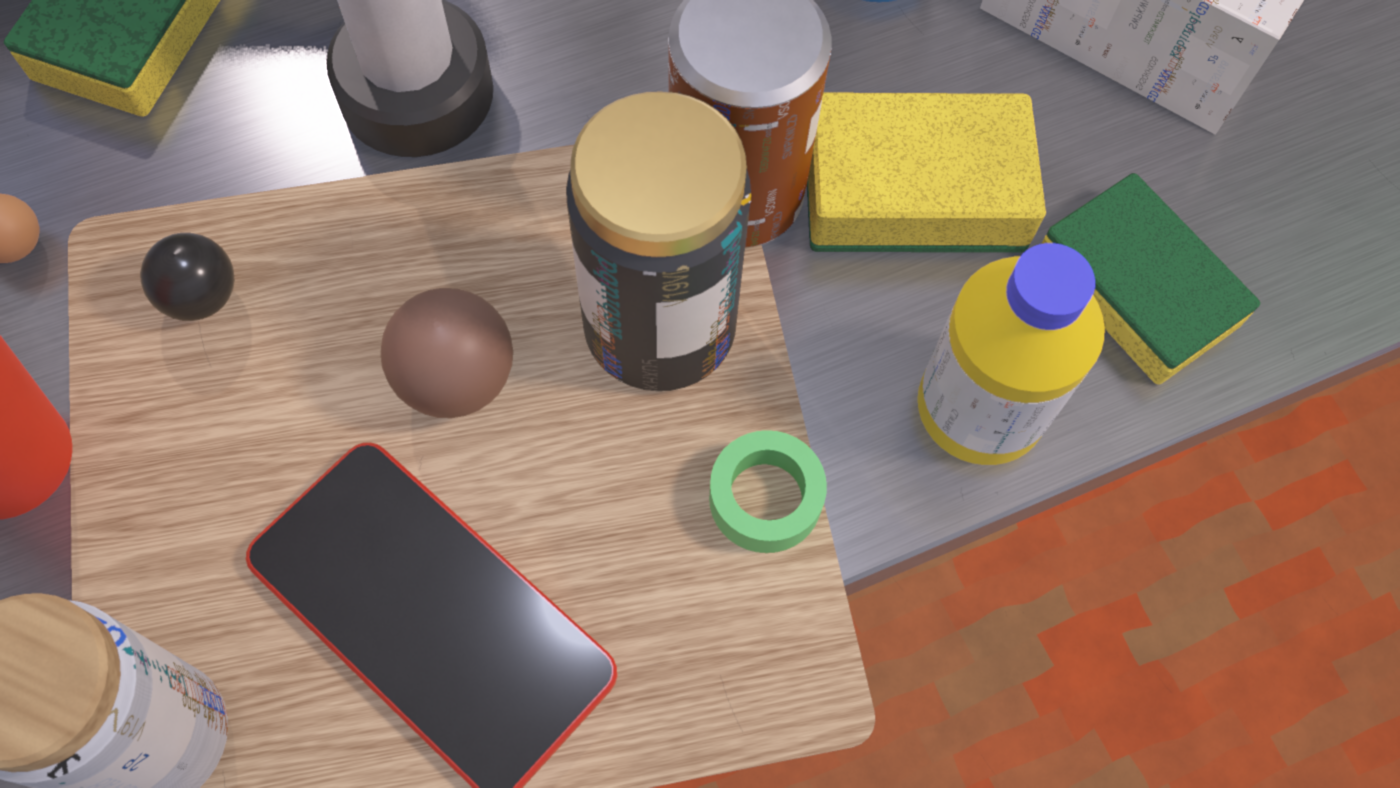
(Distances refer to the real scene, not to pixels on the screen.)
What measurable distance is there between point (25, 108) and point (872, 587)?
1.055 m

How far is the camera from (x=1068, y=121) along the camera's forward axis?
0.665 meters

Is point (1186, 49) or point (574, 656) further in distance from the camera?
point (1186, 49)

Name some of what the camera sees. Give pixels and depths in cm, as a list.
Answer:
- jar [658,237]: 47.5 cm

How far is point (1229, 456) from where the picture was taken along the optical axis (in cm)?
156.4

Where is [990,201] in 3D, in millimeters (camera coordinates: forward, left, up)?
(604, -133, 88)

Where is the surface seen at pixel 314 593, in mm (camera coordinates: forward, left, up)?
(553, 161, -83)

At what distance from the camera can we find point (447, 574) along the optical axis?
0.558 metres

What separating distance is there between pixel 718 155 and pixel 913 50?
9.24 inches

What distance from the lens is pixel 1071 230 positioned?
612 millimetres

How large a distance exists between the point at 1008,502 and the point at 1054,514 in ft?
3.246

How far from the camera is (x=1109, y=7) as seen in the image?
63.7 centimetres

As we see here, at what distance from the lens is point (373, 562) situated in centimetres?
55.9

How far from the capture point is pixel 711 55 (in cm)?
52.6

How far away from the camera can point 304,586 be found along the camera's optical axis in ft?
1.818

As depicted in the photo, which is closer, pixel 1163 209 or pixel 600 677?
pixel 600 677

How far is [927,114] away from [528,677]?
315 millimetres

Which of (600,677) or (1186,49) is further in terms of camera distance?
(1186,49)
